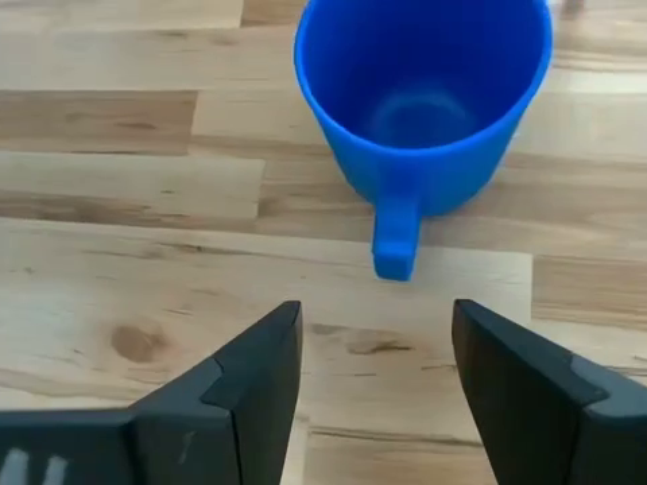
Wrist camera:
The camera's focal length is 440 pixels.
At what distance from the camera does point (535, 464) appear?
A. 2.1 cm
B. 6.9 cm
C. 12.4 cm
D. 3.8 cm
B.
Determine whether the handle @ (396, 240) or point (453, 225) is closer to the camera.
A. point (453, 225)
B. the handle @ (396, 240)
B.
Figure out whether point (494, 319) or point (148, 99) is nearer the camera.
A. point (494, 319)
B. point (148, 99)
A.
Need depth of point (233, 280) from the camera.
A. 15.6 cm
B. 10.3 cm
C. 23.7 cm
C.
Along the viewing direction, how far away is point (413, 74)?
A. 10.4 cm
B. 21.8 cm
B.
